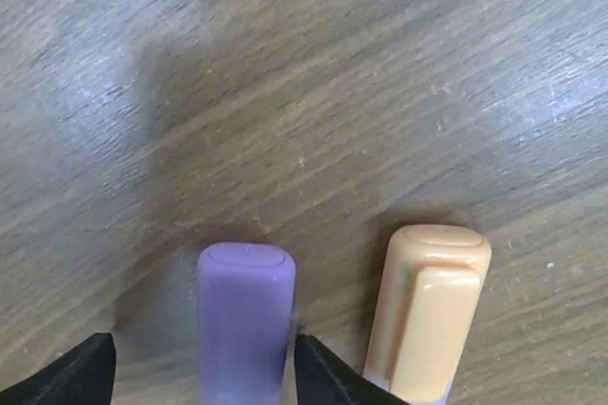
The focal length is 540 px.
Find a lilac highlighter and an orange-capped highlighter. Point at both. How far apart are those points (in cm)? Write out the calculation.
Lilac highlighter: at (244, 278), depth ≈ 12.4 cm
Orange-capped highlighter: at (435, 267), depth ≈ 12.1 cm
Offset across the image ≈ 4.3 cm
Depth offset = 12.4 - 12.1 = 0.3 cm
Total distance = sqrt(offset across the image^2 + depth offset^2) = sqrt(4.3^2 + 0.3^2) = 4.3 cm
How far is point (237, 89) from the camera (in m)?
0.121
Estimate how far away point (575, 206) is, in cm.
12.8
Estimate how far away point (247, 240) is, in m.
0.140
